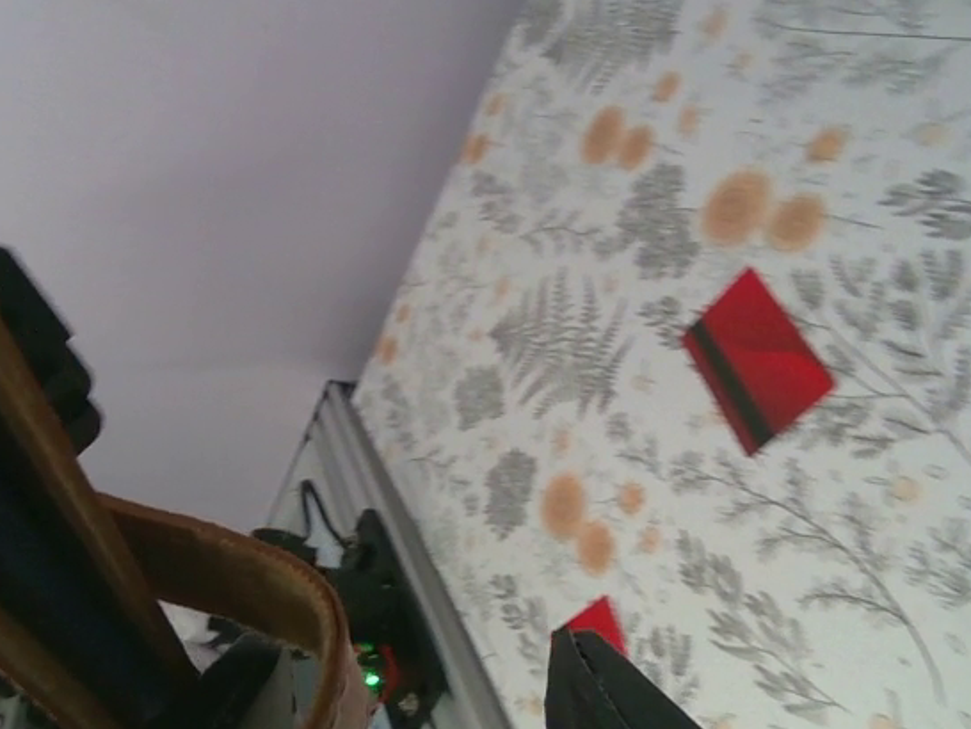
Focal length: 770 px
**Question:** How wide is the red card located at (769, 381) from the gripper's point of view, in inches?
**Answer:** 1.9 inches or so.

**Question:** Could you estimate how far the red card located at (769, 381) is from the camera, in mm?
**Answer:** Its depth is about 359 millimeters.

